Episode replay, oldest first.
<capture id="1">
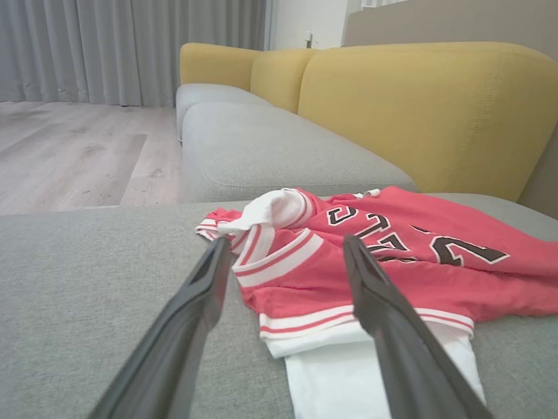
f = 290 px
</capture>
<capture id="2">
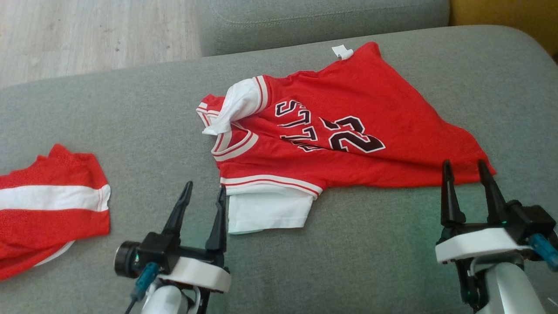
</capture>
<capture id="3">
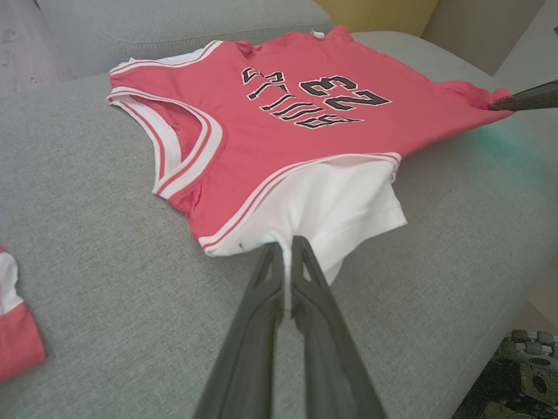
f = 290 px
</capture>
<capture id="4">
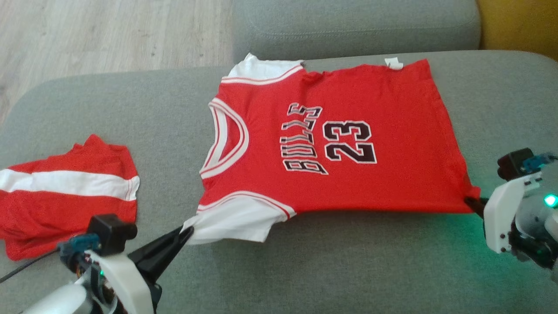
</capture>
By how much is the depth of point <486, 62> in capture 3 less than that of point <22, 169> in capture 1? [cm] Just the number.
41.3

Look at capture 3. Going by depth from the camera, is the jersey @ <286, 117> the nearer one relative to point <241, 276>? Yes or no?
No.

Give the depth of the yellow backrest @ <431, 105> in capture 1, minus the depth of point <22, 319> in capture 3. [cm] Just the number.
57.5

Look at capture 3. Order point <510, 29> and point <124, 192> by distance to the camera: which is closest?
point <124, 192>

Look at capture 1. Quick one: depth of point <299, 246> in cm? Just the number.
21.6

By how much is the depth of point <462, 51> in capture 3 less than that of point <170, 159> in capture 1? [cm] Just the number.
84.0

